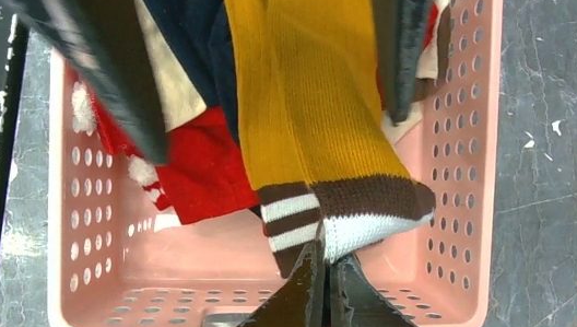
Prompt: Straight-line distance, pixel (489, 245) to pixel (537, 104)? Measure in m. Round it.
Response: 0.15 m

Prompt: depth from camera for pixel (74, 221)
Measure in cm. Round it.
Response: 23 cm

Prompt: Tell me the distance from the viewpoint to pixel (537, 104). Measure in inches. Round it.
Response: 13 in

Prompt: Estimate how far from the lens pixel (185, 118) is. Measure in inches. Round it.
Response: 10 in

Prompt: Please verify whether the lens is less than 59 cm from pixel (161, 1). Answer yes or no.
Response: yes

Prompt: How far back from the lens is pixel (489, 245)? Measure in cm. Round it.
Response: 23 cm

